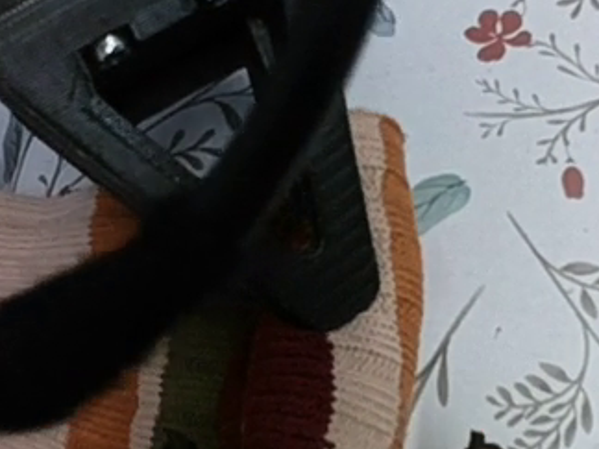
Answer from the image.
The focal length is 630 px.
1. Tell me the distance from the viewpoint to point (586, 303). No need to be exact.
5 inches
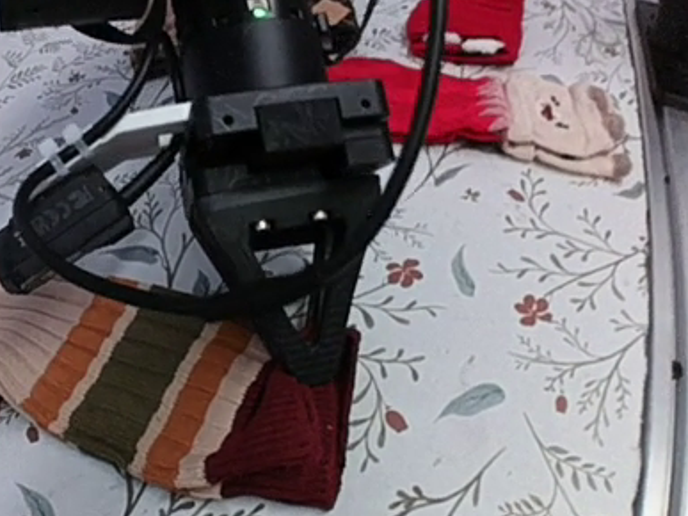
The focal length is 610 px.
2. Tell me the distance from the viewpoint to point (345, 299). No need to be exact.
9 inches
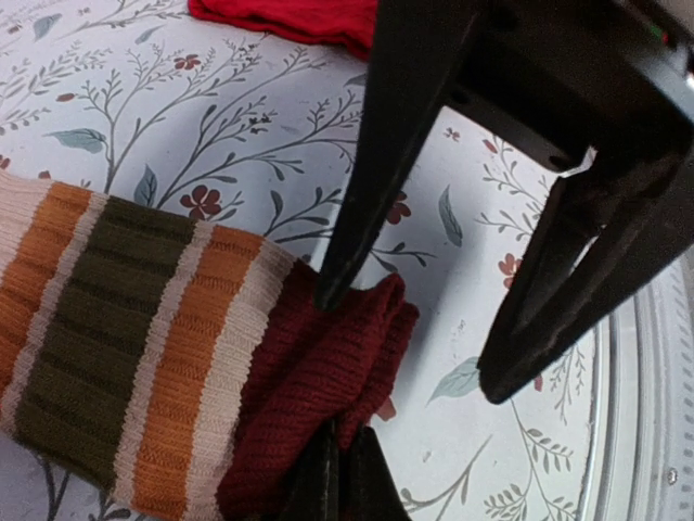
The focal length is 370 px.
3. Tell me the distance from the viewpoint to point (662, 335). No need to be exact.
7 inches
